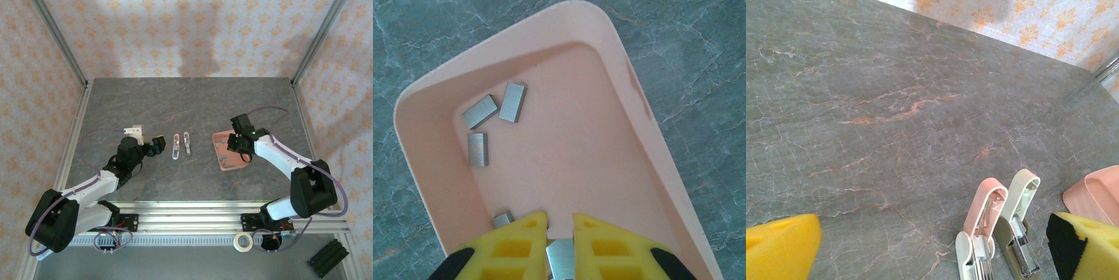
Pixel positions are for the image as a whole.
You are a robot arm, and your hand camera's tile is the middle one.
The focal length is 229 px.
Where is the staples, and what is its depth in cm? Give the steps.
Location: (479, 112)
Edges: (466, 123), (494, 102)
Apparent span = √((494 − 466)² + (123 − 102)²) = 35 px
Real span ≈ 2.6 cm
Distance from the camera = focal length × real span ÷ apparent span = 229 × 2.6 ÷ 35 = 17.0 cm
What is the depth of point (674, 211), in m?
0.142
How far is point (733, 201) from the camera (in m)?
0.141
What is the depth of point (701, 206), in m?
0.144
